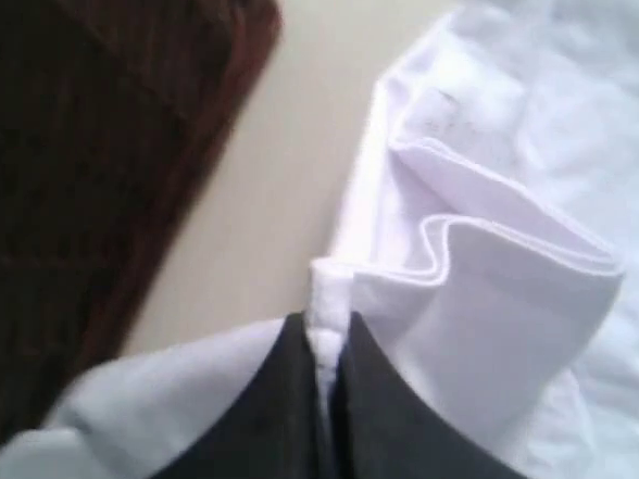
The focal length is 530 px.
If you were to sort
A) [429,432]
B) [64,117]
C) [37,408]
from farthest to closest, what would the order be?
[37,408] → [64,117] → [429,432]

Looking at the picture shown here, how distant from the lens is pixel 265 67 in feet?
0.965

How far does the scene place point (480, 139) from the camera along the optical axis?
257mm

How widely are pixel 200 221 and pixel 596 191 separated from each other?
0.198 meters

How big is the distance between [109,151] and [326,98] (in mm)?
119

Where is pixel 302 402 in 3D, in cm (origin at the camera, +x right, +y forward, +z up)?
(-0.3, 8.2, -2.4)

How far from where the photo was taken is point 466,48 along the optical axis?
0.887 feet

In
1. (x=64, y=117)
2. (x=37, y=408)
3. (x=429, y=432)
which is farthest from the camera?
(x=37, y=408)

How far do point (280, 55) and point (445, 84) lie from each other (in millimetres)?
93

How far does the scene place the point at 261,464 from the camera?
0.216 ft

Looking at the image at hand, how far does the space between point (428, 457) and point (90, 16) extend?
0.173 metres

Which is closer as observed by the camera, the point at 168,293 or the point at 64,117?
the point at 64,117

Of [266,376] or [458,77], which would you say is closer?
[266,376]

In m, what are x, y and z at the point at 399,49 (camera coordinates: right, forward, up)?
(0.042, 0.279, 0.100)

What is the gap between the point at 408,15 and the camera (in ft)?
0.919

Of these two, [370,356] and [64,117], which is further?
[64,117]

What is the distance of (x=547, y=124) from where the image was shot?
0.261m

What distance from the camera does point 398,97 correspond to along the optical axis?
26.8 centimetres

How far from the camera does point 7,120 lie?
16.2 centimetres

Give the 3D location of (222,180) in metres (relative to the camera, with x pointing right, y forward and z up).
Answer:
(-0.053, 0.290, 0.032)

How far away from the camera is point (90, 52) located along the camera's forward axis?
0.598ft

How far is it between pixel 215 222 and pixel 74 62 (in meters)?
0.123

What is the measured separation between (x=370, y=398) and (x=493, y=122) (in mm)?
209
